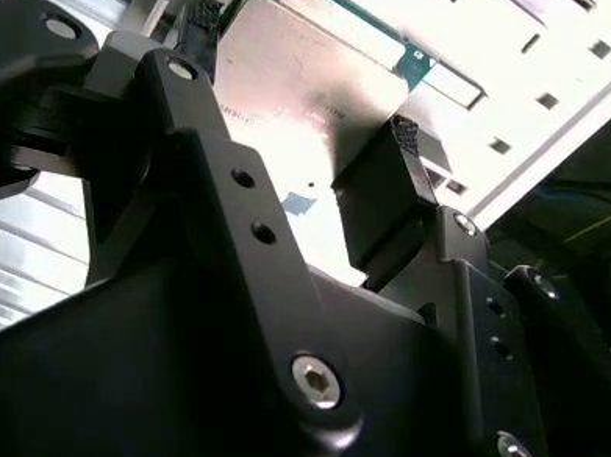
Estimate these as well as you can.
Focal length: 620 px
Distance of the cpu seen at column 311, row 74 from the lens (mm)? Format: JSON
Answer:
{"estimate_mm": 141}
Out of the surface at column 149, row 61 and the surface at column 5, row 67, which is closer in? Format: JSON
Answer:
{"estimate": "surface at column 5, row 67"}
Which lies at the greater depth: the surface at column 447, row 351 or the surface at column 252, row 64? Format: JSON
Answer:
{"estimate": "surface at column 252, row 64"}
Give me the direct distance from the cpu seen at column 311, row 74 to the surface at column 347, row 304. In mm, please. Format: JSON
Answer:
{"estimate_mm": 65}
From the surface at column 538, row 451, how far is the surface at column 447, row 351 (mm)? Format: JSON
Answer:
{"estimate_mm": 20}
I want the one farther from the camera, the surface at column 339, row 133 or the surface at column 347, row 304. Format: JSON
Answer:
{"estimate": "surface at column 339, row 133"}
